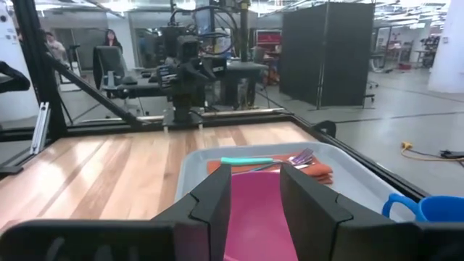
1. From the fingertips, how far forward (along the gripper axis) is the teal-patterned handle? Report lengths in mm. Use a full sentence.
For the fingertips to be even with the teal-patterned handle, the arm must advance 353 mm.
